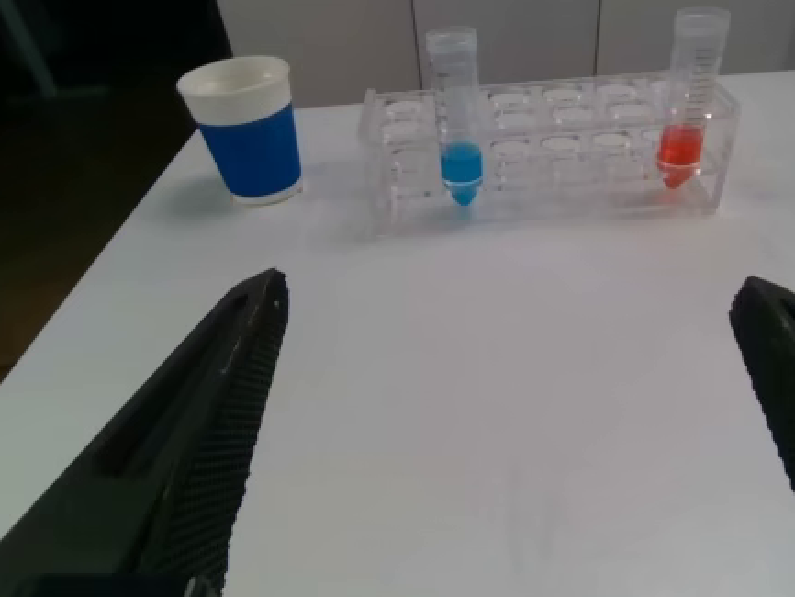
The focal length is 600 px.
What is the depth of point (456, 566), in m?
0.233
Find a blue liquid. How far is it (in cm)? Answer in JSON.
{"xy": [461, 168], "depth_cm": 39.4}
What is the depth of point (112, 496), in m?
0.070
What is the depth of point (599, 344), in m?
0.319
